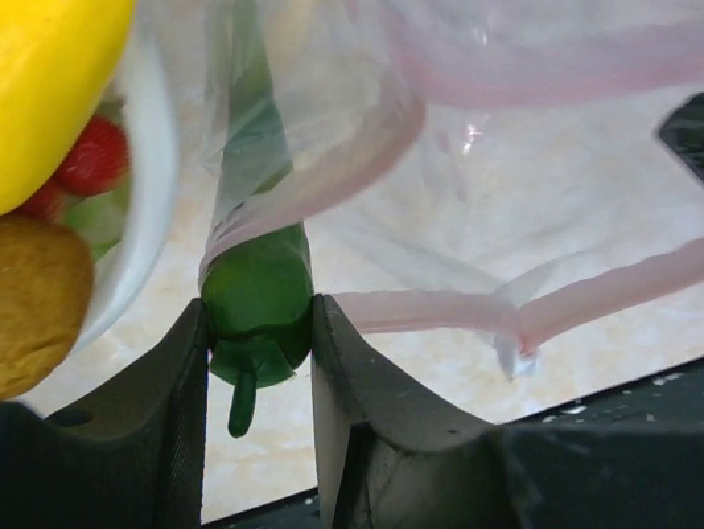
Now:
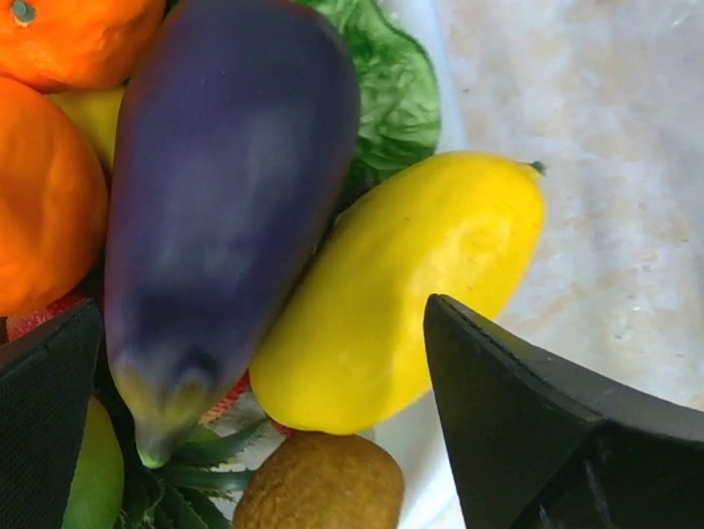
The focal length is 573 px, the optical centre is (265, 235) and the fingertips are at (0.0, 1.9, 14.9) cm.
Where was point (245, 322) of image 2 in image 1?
out of view
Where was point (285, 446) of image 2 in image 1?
out of view
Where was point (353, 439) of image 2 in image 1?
[16, 221]
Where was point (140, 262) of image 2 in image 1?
out of view
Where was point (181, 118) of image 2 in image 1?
out of view
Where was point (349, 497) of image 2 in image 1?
[8, 273]
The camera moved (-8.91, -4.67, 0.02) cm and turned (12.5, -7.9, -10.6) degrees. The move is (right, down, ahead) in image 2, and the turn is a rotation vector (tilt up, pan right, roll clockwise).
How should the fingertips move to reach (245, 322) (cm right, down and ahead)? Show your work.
In image 1: out of view, so can't triangulate
Depth ~ 16.6 cm
Right of the camera = (x - centre x) * depth / focal length = (245 - 265) * 16.6 / 573 = -0.6 cm
Down from the camera = (y - centre y) * depth / focal length = (322 - 235) * 16.6 / 573 = 2.5 cm
From the fingertips = (right, down, depth) - fingertips = (-0.6, 2.5, 16.6) - (0.0, 1.9, 14.9) = (-0.6, 0.6, 1.7) cm
Between the fingers? maybe
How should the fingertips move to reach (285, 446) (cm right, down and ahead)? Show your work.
In image 1: out of view, so can't triangulate
Depth ~ 20.2 cm
Right of the camera = (x - centre x) * depth / focal length = (285 - 265) * 20.2 / 573 = 0.7 cm
Down from the camera = (y - centre y) * depth / focal length = (446 - 235) * 20.2 / 573 = 7.4 cm
From the fingertips = (right, down, depth) - fingertips = (0.7, 7.4, 20.2) - (0.0, 1.9, 14.9) = (0.7, 5.5, 5.3) cm
Between the fingers? no
